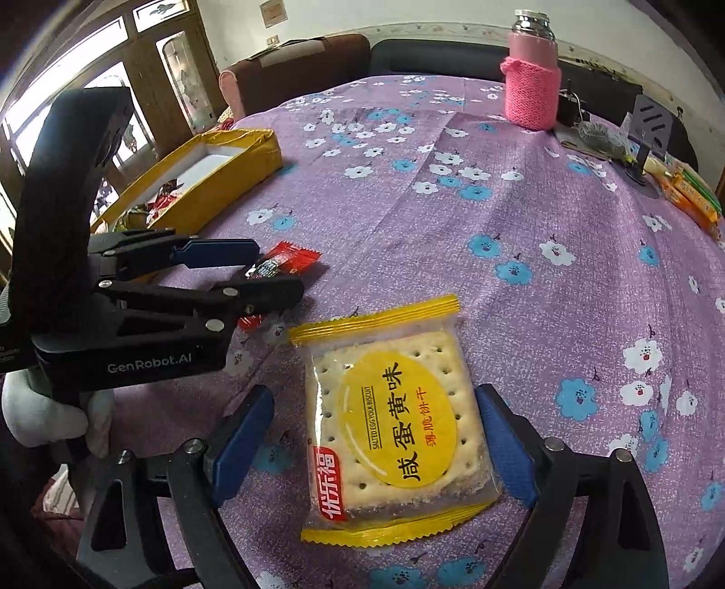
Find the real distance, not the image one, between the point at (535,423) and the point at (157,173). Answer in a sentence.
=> distance from the point at (535,423) to the point at (157,173) is roughly 52.0 cm
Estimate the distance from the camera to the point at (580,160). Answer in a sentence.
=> Relative to the camera, the point at (580,160) sits at a depth of 21.4 cm.
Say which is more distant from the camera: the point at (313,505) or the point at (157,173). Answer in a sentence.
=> Between the point at (313,505) and the point at (157,173), the greater distance from the camera belongs to the point at (157,173).
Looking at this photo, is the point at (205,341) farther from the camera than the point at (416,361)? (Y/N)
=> N.
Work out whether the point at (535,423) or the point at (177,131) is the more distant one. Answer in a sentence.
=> Of the point at (535,423) and the point at (177,131), the one sitting further away is the point at (177,131).
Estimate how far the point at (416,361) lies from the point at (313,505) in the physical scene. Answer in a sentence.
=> The distance of the point at (313,505) from the point at (416,361) is about 7.2 cm.
